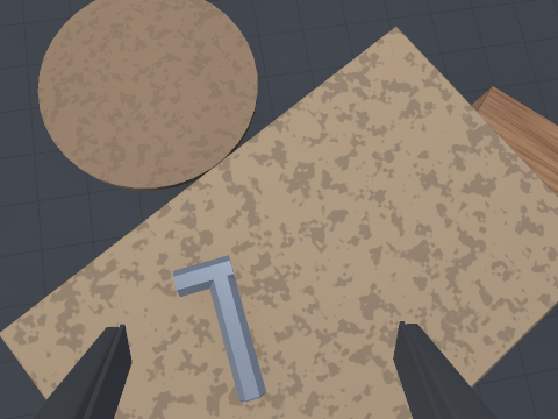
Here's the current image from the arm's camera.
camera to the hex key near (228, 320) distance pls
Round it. approx. 11 centimeters
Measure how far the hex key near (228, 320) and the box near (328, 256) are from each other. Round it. approx. 3 centimeters
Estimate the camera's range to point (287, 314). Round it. approx. 12 centimeters
